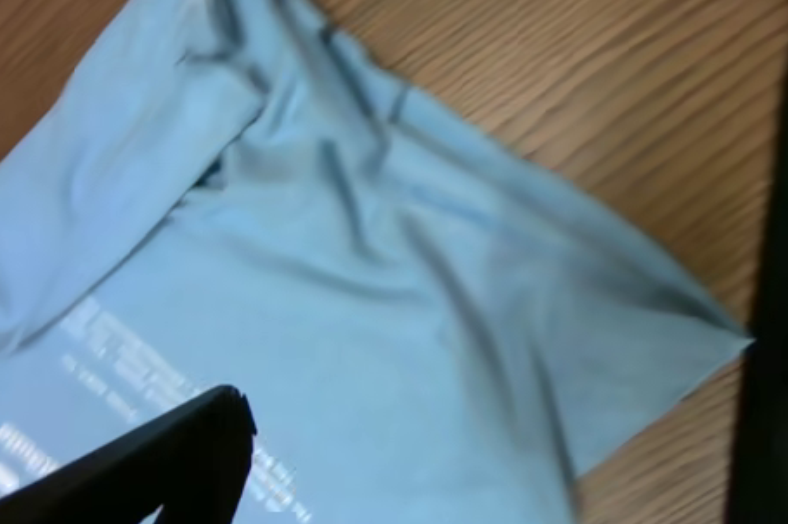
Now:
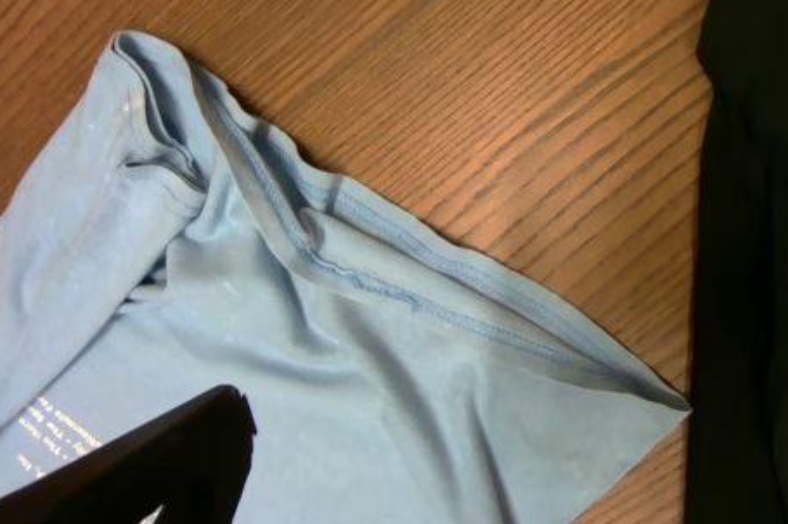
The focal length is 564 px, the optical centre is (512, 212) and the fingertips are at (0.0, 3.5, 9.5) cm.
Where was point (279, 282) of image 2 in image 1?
[339, 192]
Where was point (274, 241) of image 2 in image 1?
[339, 149]
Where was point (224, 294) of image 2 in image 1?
[281, 201]
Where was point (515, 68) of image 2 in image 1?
out of view
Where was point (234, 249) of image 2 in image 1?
[294, 156]
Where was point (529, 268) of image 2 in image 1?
[596, 190]
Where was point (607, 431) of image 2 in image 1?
[665, 357]
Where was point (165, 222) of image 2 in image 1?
[223, 124]
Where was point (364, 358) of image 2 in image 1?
[424, 274]
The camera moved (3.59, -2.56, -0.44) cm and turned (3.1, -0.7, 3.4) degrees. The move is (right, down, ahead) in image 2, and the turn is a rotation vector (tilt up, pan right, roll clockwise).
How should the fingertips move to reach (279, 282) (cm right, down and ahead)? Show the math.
Match in image 1: (339, 192)
Lens distortion: small
Without the rotation = (339, 192) rotated by (-3.1, 0.7, -3.4) degrees = (347, 233)
Disparity in x = 347 − 279 = 68 px
Pixels from centre = 347 − 512 = -165 px
Depth = (focal length × move right − pixels from centre × move ahead) / disparity = (564 × 3.59 − (-165) × (-0.44)) / 68 = (2024.76 − 72.6) / 68 = 1952.16 / 68 = 28.7 cm
Right of the camera = (x − centre x) × depth / focal length = (279 − 512) × 28.7 / 564 = -11.9 cm
Down from the camera = (y − centre y) × depth / focal length = (282 − 212) × 28.7 / 564 = 3.6 cm
Offset = (right, down, depth) − fingertips = (-11.9, 3.6, 28.7) − (0.0, 3.5, 9.5) = (-11.9, 0.1, 19.2) cm
Would the fingertips close on that exact spot? no
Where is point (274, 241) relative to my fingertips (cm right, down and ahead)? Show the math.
Match in image 1: (339, 149)
Lens distortion: small
Without the rotation = (339, 149) rotated by (-3.1, 0.7, -3.4) degrees = (345, 190)
Disparity in x = 345 − 274 = 71 px
Pixels from centre = 345 − 512 = -167 px
Depth = (focal length × move right − pixels from centre × move ahead) / disparity = (564 × 3.59 − (-167) × (-0.44)) / 71 = (2024.76 − 73.48) / 71 = 1951.28 / 71 = 27.5 cm
Right of the camera = (x − centre x) × depth / focal length = (274 − 512) × 27.5 / 564 = -11.6 cm
Down from the camera = (y − centre y) × depth / focal length = (241 − 212) × 27.5 / 564 = 1.4 cm
Offset = (right, down, depth) − fingertips = (-11.6, 1.4, 27.5) − (0.0, 3.5, 9.5) = (-11.6, -2.1, 18.0) cm
Would the fingertips close on that exact spot? no
